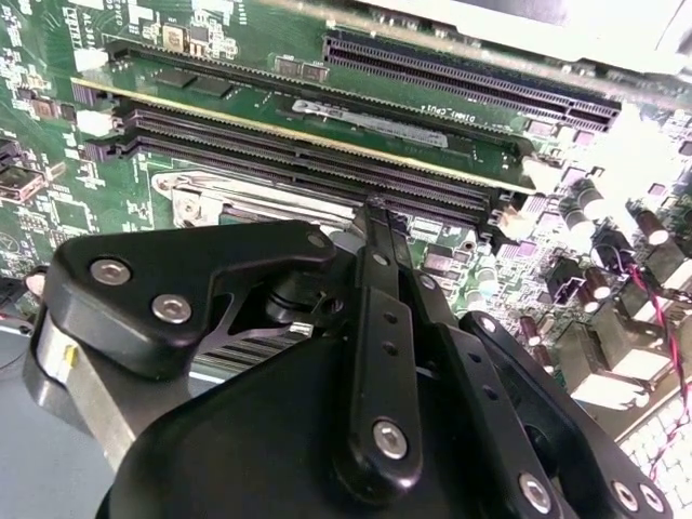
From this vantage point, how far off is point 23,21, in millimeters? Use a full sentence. Measured from the camera, point 23,21 is 141 mm away.
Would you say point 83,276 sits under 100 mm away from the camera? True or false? true
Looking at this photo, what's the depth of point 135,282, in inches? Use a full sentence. From where the picture was taken, point 135,282 is about 2.9 in away.
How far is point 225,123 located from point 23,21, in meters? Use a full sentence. The 3D distance between point 225,123 and point 23,21 comes to 0.072 m.
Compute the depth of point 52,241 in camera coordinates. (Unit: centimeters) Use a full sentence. Point 52,241 is at a depth of 20.4 cm.
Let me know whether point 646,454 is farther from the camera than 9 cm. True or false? true
